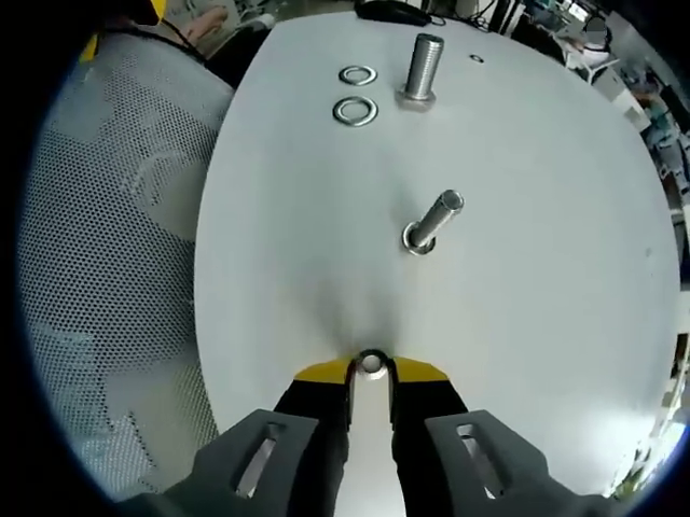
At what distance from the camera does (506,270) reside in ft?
0.43

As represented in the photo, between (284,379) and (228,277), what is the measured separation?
0.245 feet

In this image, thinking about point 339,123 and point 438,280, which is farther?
point 339,123

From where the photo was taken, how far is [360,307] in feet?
0.42

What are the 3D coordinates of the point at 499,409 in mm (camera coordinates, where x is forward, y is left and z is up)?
(115, -99, -107)

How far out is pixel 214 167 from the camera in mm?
148

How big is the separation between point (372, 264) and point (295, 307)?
52 mm

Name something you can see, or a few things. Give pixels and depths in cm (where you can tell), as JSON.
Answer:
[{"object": "black mouse", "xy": [390, 10]}, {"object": "slim threaded stud", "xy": [433, 219], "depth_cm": 8.9}, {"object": "white table", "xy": [562, 215]}]

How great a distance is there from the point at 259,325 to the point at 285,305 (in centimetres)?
2.2

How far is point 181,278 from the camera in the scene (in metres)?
0.15

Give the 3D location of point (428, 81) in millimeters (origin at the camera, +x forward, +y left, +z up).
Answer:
(124, -49, 130)

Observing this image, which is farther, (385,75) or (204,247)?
(385,75)

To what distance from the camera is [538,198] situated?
5.57 inches

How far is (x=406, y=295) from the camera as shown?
0.424 ft

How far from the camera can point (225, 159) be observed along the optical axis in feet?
0.49

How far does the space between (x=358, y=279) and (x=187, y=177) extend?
7.50 inches

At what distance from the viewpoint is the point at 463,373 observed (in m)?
0.12
